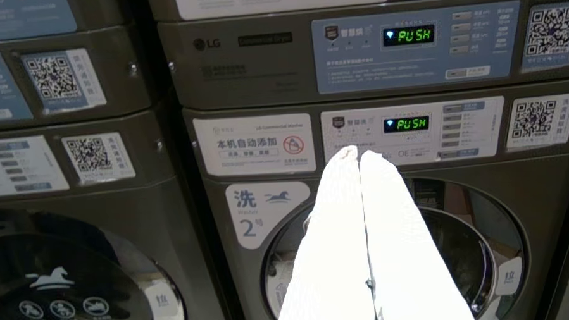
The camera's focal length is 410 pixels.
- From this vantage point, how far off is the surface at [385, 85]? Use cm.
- approximately 61.0 centimeters
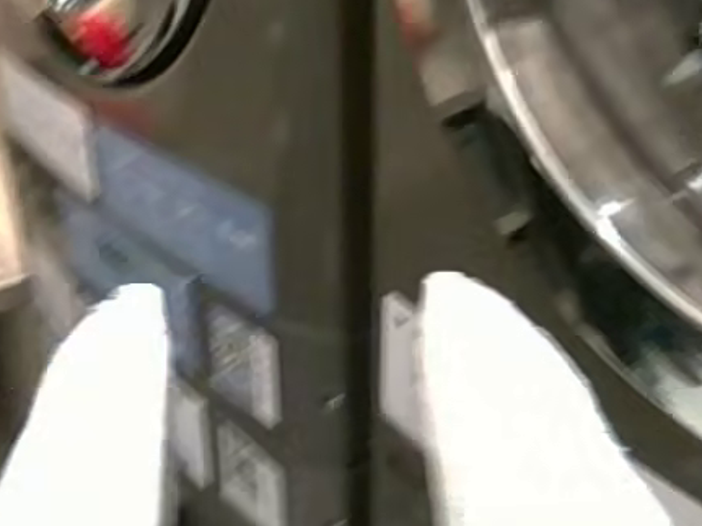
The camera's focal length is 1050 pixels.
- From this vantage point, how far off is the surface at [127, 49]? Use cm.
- approximately 88.8 centimeters
